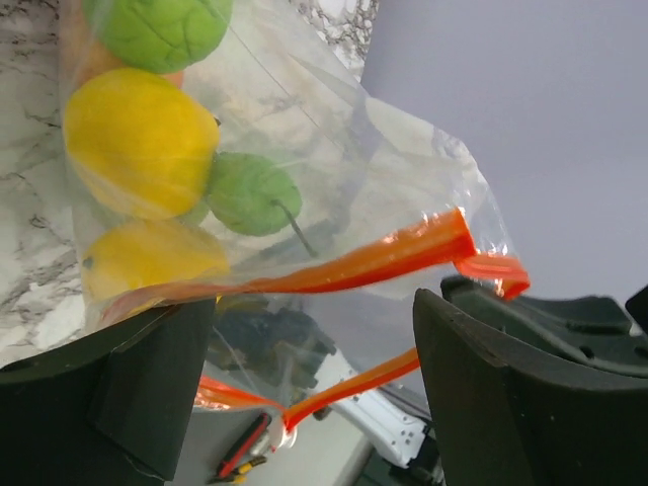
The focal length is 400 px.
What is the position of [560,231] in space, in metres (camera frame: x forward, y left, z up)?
(0.597, -0.355, 0.025)

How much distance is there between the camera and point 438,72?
1.963ft

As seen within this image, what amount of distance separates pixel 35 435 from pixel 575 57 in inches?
25.63

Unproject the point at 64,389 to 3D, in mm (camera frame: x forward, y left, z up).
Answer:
(66, 44, -24)

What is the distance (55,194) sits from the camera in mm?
277

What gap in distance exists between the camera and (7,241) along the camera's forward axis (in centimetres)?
26.1

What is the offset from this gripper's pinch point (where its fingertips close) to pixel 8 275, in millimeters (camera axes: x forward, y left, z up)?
(121, 213, -1)

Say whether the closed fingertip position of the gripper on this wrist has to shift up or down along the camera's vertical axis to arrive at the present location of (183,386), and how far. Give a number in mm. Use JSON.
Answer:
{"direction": "down", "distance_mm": 23}

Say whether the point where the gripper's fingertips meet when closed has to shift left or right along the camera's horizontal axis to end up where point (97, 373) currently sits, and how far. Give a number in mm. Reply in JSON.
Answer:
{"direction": "left", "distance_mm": 38}

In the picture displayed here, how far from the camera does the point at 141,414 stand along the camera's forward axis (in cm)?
9.3

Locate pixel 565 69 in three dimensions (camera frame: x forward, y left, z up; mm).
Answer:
(525, -320, 239)

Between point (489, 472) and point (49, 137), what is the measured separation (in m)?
0.304

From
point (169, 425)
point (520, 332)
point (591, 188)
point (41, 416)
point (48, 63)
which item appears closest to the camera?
point (41, 416)

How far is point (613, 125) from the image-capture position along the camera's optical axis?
20.55 inches

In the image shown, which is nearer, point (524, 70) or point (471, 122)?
point (524, 70)

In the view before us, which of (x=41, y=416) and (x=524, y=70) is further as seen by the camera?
(x=524, y=70)

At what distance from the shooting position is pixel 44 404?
0.201 feet

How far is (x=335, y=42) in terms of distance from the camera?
0.513 meters

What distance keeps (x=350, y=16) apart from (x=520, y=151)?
31.0 centimetres

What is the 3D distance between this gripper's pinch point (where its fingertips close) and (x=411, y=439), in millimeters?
456

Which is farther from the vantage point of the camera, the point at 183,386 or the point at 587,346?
the point at 587,346

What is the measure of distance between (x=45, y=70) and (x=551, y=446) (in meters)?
0.309

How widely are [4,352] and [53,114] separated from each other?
0.586ft

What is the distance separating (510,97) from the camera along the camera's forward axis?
1.857ft

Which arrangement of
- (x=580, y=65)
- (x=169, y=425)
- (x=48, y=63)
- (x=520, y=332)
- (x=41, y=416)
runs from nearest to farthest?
(x=41, y=416), (x=169, y=425), (x=520, y=332), (x=48, y=63), (x=580, y=65)

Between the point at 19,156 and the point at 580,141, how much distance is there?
0.629 meters

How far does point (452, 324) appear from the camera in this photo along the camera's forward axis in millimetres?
102
